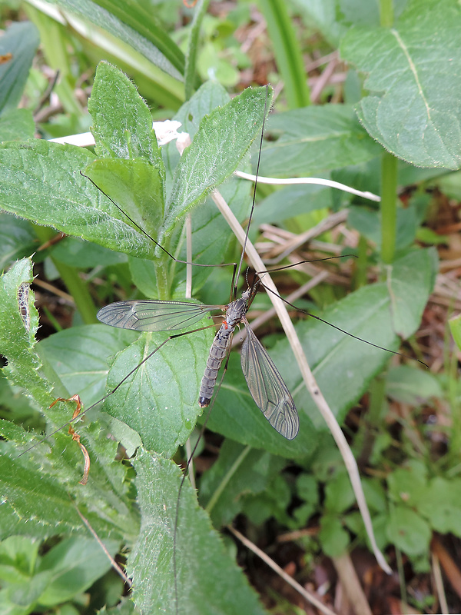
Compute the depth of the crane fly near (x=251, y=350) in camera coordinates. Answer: ~95 millimeters
